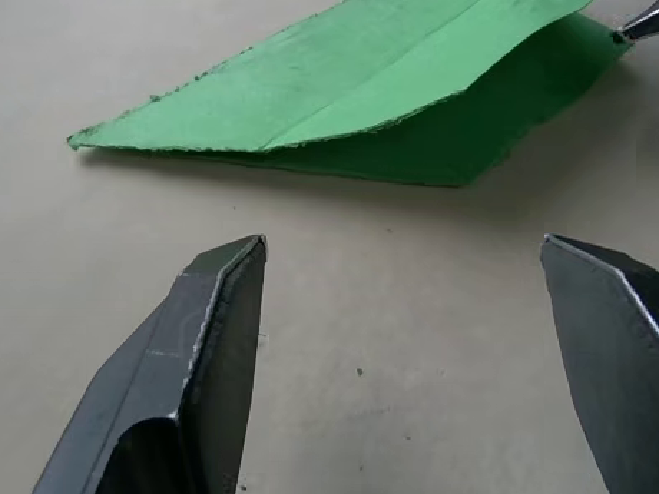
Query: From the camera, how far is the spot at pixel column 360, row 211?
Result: About 147 mm.
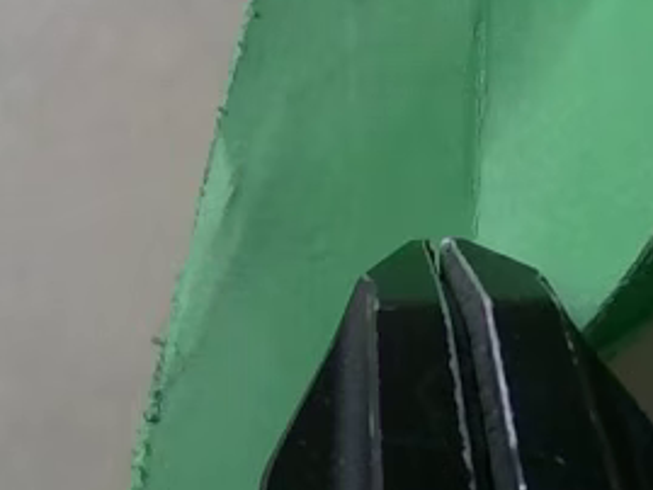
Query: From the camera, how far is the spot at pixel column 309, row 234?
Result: About 112 mm.
